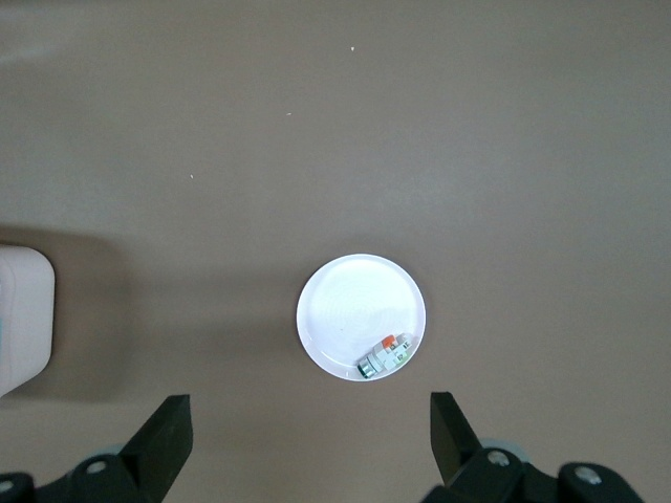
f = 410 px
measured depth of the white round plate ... 59 cm
